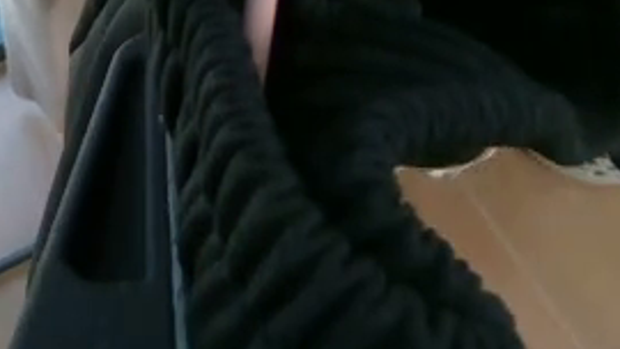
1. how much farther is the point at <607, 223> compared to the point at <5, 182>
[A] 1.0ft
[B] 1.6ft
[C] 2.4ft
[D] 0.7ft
[D] 0.7ft
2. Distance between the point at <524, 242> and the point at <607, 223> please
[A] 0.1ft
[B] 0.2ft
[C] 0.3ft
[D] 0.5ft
[D] 0.5ft
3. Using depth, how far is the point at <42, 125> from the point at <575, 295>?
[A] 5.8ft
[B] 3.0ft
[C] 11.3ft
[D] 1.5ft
[B] 3.0ft
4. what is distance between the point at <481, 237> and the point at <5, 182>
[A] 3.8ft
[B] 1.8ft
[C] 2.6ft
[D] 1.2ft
[C] 2.6ft
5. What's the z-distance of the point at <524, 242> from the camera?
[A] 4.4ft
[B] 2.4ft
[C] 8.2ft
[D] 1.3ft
[A] 4.4ft
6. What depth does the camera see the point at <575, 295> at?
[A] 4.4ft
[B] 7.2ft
[A] 4.4ft
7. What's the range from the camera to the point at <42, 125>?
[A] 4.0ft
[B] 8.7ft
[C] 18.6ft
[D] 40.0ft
[A] 4.0ft
